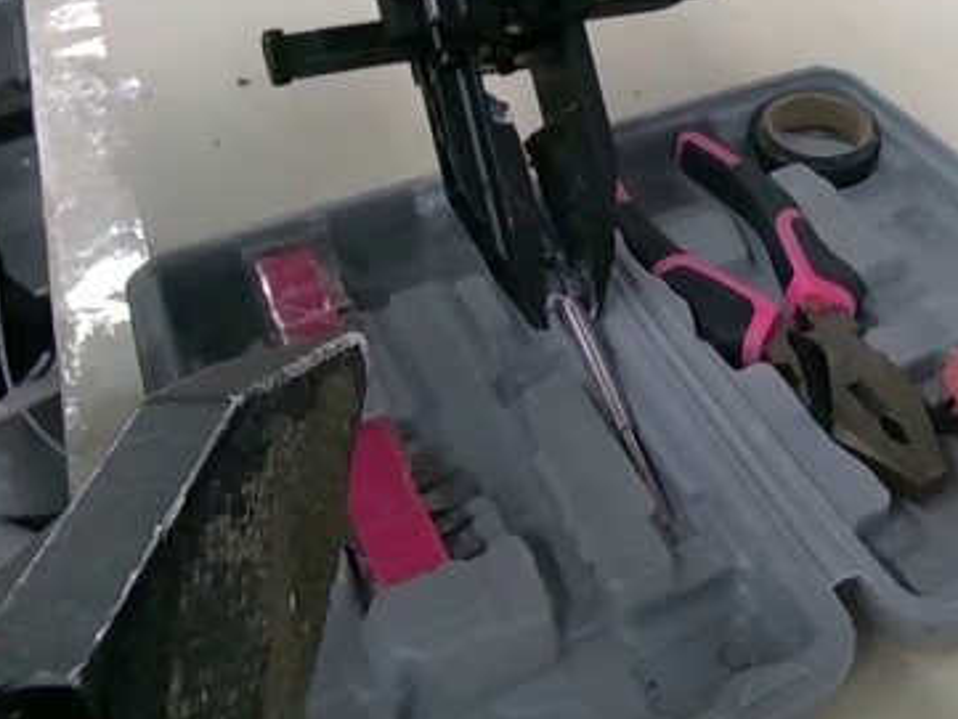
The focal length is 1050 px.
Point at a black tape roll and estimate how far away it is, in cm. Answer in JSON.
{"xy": [816, 139], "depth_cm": 35.4}
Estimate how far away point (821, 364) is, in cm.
26.2
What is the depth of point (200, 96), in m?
0.42
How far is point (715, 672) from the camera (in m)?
0.21
